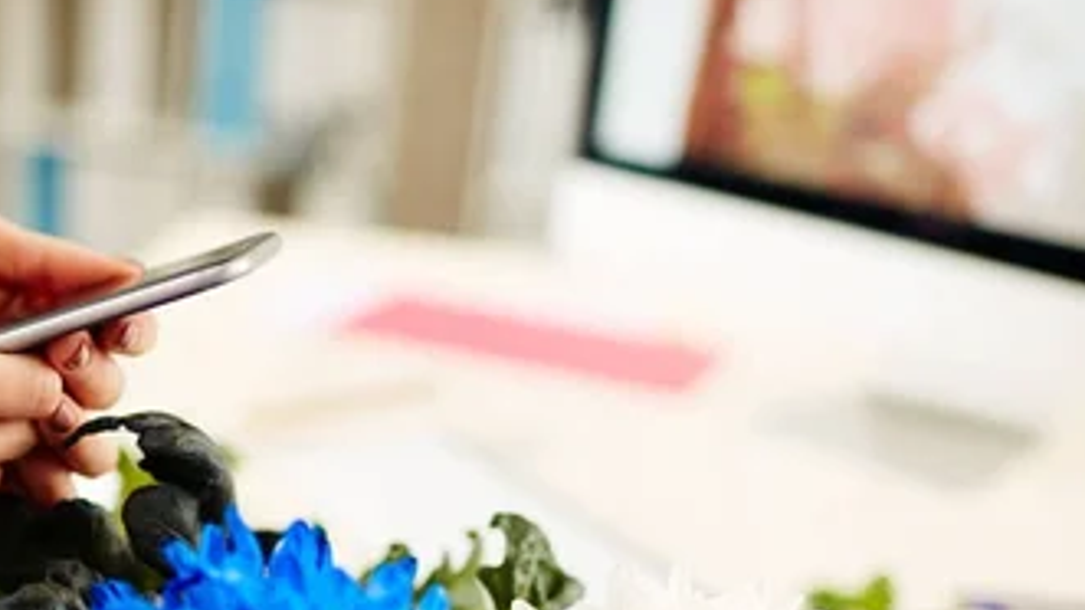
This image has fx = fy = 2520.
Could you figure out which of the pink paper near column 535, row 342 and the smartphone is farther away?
pink paper
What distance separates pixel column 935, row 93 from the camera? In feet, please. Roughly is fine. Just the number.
4
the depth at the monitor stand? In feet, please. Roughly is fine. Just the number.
4
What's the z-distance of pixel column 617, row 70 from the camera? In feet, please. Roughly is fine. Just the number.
5
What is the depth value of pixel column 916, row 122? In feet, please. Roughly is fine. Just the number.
4
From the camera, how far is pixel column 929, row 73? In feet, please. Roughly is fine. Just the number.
4
